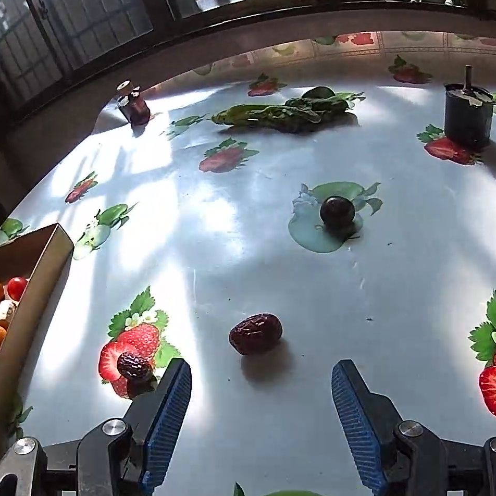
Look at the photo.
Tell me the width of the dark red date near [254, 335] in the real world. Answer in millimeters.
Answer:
22 millimeters
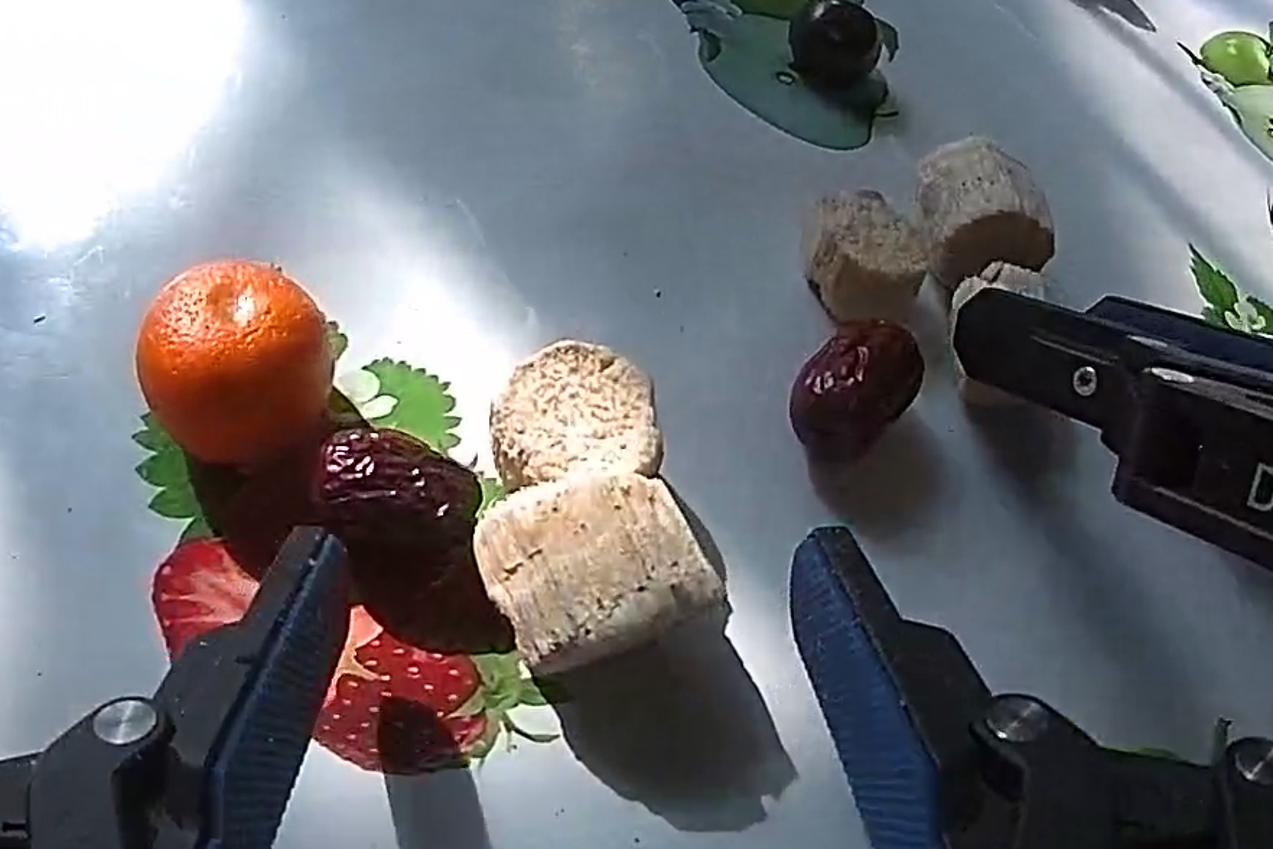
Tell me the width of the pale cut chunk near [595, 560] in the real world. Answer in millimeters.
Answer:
30 millimeters
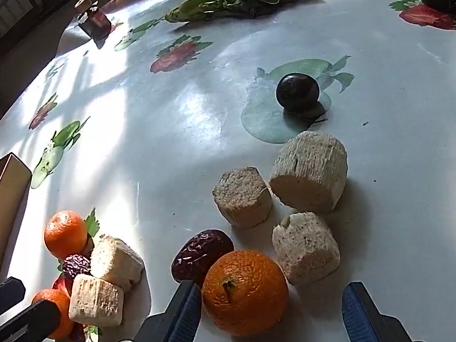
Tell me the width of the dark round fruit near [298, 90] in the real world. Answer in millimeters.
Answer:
27 millimeters
